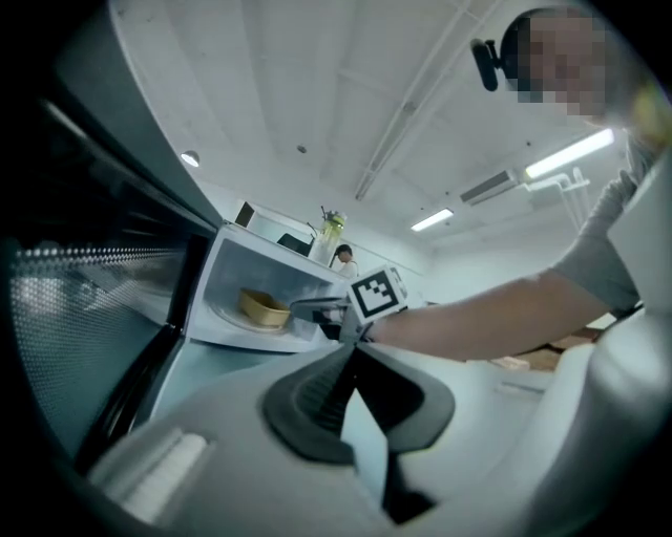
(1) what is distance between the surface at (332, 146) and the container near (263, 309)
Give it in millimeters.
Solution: ~3880 millimeters
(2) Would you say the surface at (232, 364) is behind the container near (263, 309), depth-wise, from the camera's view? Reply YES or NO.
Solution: NO
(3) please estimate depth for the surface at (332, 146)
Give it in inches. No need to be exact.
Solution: The camera is 121 inches from the surface at (332, 146).
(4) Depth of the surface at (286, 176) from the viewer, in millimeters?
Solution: 4122 millimeters or so.
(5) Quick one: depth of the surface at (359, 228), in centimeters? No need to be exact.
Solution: Roughly 447 centimeters.
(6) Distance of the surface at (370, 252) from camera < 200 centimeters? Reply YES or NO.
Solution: NO
